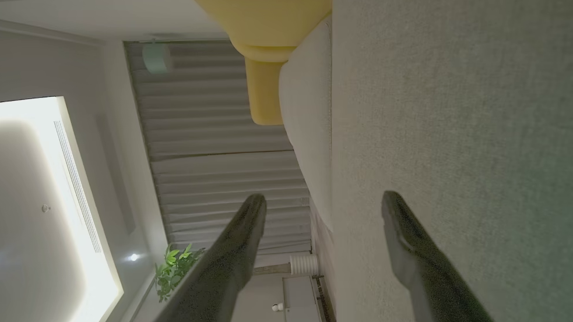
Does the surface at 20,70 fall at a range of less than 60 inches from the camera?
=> No
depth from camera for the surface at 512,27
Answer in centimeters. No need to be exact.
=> Looks like 10 centimeters.
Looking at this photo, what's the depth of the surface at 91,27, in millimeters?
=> Approximately 2630 millimeters.
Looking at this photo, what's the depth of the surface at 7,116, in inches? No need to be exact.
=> About 94 inches.
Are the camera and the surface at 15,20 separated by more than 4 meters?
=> No
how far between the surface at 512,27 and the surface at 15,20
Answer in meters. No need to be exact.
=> approx 3.07 meters
